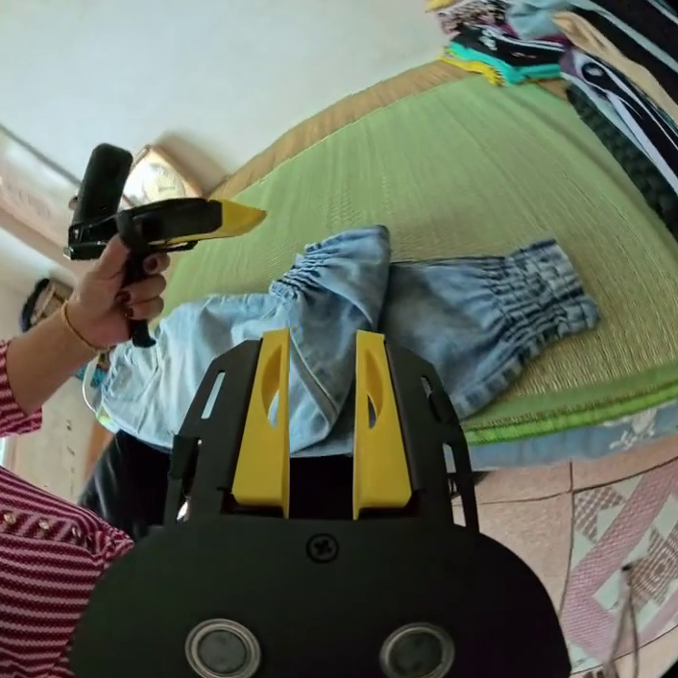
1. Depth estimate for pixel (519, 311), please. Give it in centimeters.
25.6 centimeters
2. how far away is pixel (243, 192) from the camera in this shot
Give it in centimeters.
91.4 centimeters
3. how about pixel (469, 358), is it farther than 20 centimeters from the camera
Yes
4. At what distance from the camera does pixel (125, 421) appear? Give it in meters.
0.616 meters
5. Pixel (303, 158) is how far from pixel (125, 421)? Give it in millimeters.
981 millimeters
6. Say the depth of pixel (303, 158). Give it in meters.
0.762 meters
